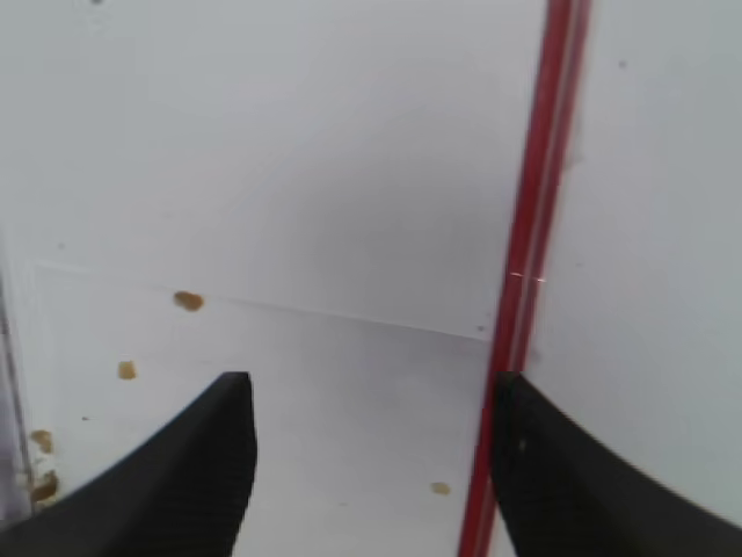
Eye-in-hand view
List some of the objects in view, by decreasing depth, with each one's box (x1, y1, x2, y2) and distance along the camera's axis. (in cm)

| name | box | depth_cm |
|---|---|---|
| brown crumb | [30, 470, 59, 502] | 20.6 |
| brown crumb | [30, 429, 53, 454] | 19.8 |
| brown crumb | [430, 482, 451, 495] | 19.4 |
| brown crumb | [118, 361, 137, 381] | 18.7 |
| brown crumb | [174, 291, 204, 312] | 17.7 |

